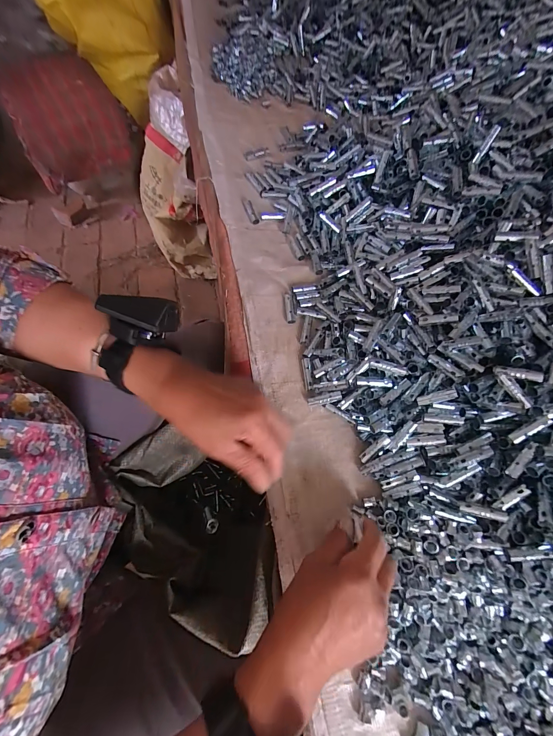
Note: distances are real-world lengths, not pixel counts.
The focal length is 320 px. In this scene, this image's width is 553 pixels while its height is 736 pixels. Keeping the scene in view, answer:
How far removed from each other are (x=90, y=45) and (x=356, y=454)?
100.3 centimetres

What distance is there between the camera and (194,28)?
49.6cm

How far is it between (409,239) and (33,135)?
84.6 centimetres

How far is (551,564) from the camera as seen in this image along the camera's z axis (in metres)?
0.295

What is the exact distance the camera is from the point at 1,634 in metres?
0.200

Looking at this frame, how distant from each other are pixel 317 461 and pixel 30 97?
3.347 ft

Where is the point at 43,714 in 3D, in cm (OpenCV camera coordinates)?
(-16.2, 23.9, 22.6)

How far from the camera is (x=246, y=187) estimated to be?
0.462m

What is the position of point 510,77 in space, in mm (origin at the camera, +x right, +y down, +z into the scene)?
(298, -373, 398)

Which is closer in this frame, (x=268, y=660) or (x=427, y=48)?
(x=268, y=660)

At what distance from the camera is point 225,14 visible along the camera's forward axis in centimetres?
50.5

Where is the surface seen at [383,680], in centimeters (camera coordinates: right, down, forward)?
(9.2, 27.1, 29.1)

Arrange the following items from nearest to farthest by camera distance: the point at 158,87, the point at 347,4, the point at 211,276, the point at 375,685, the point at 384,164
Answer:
the point at 375,685
the point at 384,164
the point at 347,4
the point at 158,87
the point at 211,276

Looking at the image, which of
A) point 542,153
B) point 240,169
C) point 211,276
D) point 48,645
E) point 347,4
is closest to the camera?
point 48,645

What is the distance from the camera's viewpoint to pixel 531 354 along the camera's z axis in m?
0.325

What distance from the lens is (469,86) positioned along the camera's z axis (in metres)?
0.438

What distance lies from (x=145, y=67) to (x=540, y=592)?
115.7 cm

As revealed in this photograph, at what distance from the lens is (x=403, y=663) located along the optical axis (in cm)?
29.4

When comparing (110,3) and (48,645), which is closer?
(48,645)

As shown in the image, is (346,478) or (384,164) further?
(384,164)

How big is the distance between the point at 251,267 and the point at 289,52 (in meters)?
0.440

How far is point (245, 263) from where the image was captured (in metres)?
0.420

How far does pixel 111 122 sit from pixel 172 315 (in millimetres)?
815
